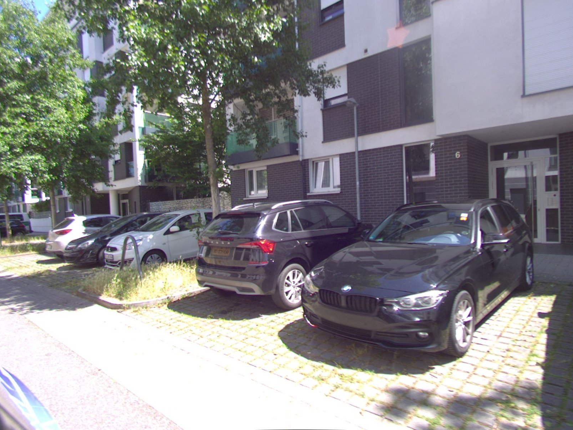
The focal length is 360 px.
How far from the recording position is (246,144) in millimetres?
9835

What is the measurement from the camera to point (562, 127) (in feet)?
28.5

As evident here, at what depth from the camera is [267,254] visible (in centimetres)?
475

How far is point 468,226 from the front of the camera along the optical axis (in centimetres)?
509

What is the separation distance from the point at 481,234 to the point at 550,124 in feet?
17.5

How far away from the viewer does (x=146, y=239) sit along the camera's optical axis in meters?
8.82

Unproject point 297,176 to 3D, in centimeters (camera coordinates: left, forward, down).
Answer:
(-42, 1330, -140)

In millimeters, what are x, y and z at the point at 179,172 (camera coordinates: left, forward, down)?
(5486, 18793, -2126)

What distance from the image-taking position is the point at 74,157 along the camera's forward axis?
62.7 feet

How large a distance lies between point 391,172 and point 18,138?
47.4 feet

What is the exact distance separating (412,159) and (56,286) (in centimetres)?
989

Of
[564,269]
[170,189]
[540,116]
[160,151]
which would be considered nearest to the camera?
[564,269]

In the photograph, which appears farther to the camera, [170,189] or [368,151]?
[170,189]

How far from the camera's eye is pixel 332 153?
12145 mm

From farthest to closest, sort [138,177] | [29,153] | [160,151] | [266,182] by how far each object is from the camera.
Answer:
1. [138,177]
2. [160,151]
3. [29,153]
4. [266,182]

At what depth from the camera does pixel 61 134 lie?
15081 mm

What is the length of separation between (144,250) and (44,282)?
2.71 meters

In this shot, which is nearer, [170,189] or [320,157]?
[320,157]

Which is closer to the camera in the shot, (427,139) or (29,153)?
(427,139)

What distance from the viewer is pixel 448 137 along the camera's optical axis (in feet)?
30.8

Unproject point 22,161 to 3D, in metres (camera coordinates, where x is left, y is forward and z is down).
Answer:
(10.46, 14.70, -2.07)

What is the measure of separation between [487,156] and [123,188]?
830 inches

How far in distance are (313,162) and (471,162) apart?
17.7 feet
